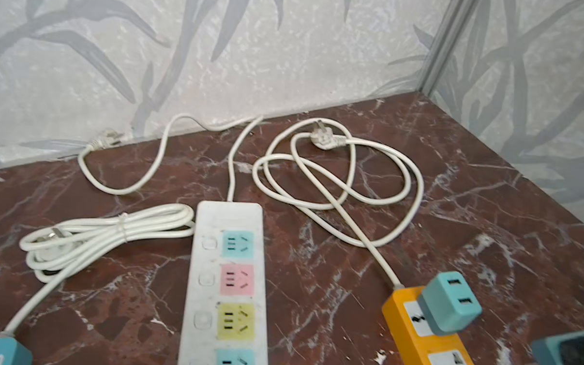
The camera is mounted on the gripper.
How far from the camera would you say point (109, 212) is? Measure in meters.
0.392

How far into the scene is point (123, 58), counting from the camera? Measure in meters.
0.451

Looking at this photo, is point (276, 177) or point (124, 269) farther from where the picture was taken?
point (276, 177)

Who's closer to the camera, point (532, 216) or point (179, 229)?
point (179, 229)

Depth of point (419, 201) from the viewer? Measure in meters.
0.488

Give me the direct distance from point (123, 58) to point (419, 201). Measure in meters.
0.459

